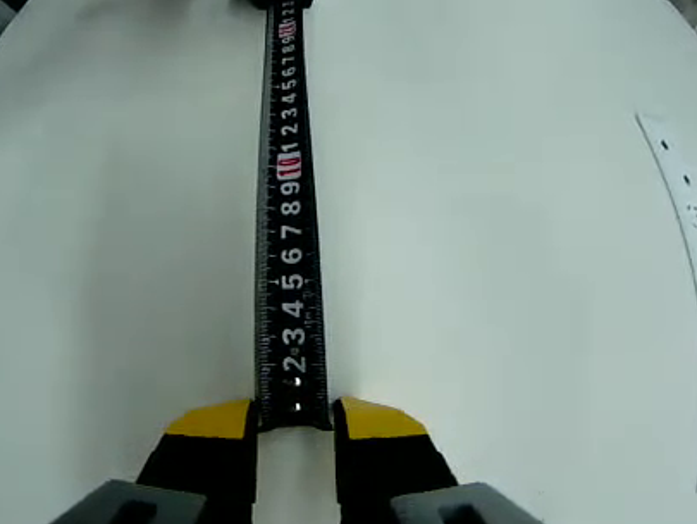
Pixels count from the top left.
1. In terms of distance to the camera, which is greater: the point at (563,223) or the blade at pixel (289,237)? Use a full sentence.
When the point at (563,223) and the blade at pixel (289,237) are compared by camera distance, the farther is the point at (563,223).
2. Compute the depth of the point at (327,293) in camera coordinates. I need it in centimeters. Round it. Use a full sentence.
Looking through the camera, the point at (327,293) is about 14 centimeters away.
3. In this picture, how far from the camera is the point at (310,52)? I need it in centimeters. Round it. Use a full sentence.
The depth of the point at (310,52) is 18 centimeters.
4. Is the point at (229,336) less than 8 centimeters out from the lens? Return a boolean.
false
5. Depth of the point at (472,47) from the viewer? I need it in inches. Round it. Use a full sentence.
The point at (472,47) has a depth from the camera of 8 inches.
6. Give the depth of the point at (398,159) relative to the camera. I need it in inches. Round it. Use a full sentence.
The depth of the point at (398,159) is 7 inches.
